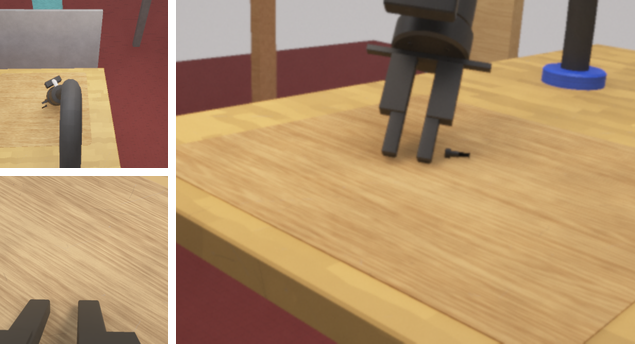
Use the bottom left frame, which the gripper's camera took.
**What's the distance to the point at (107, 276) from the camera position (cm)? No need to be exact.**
14 cm.

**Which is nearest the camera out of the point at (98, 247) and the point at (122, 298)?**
The point at (122, 298).

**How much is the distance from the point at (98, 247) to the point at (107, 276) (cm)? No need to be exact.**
3 cm.

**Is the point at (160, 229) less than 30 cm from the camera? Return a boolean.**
True

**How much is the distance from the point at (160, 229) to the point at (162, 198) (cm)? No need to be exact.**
4 cm.

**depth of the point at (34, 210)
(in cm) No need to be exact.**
17 cm.

